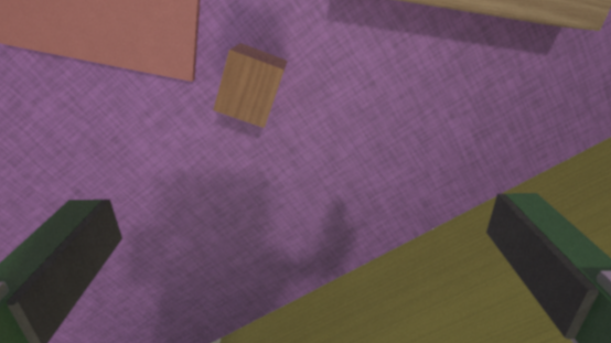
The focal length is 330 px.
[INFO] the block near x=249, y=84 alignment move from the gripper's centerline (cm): left by 3; up by 1
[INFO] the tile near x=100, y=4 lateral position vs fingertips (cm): left by 10
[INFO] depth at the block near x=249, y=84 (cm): 16
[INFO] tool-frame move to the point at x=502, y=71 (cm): right by 11; up by 1; forward by 12
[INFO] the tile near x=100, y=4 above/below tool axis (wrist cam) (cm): up by 4
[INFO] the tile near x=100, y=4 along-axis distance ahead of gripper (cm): 12
